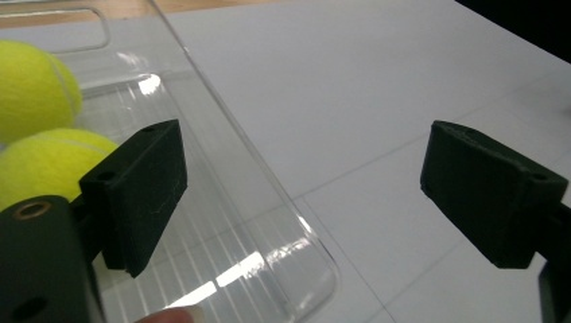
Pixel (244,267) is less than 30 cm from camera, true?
Yes
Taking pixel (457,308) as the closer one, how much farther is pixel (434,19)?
31.6 cm
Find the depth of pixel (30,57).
17.8 cm
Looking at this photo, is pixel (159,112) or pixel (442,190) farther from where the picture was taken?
Pixel (159,112)
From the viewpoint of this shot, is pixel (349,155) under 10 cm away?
No
